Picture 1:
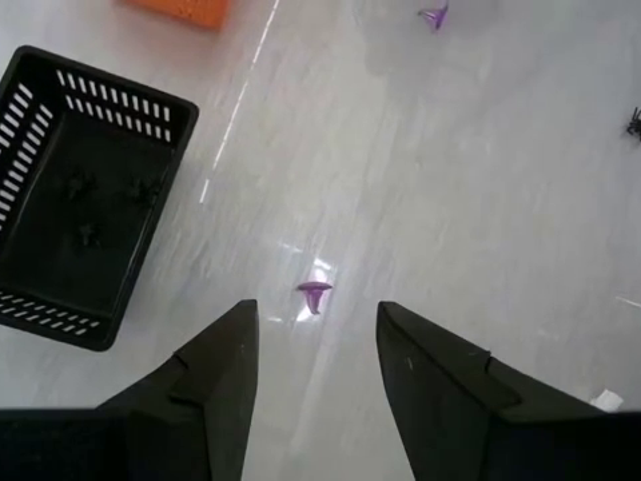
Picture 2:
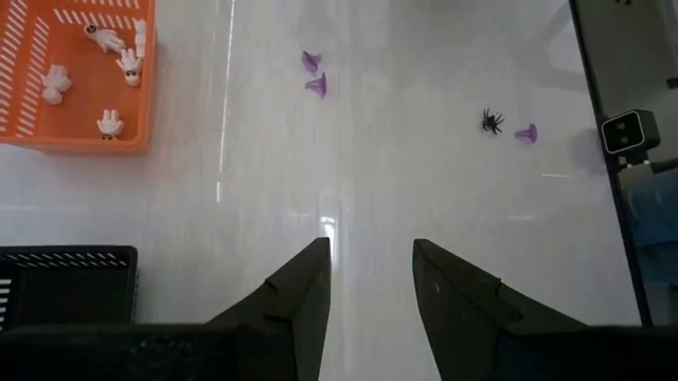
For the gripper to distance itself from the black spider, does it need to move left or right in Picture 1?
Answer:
left
